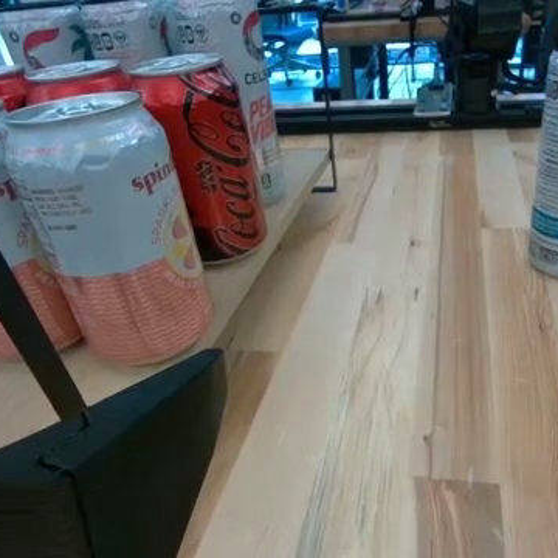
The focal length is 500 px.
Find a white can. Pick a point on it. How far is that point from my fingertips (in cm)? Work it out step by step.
Where the fingertips would meet: pixel (401, 373), depth ~ 11.0 cm
White can: pixel (130, 48), depth ~ 35.7 cm
Ahead = object depth - fingertip depth = 35.7 - 11.0 = 24.7 cm
Right of the fingertips ~ -17.0 cm
Down from the fingertips ~ -18.9 cm
Distance = sqrt(ahead**2 + right**2 + down**2) = sqrt(24.7**2 + (-17.0)**2 + (-18.9)**2) = 35.4 cm
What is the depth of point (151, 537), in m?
0.076
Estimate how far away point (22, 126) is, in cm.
20.9
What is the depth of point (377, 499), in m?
0.245
